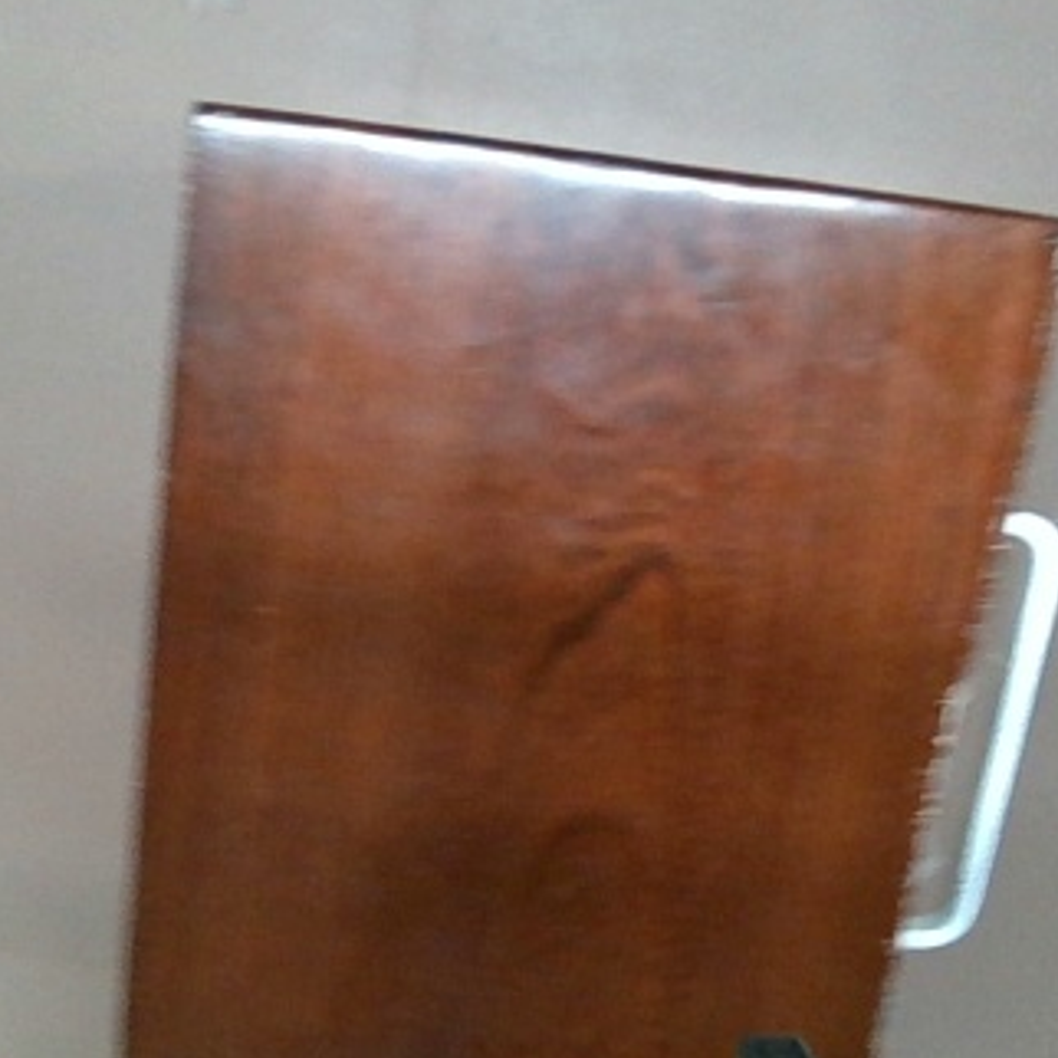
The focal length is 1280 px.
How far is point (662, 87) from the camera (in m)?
0.558
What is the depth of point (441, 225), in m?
0.376
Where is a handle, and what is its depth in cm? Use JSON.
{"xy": [1043, 553], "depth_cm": 58.6}
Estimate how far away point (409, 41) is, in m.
0.564
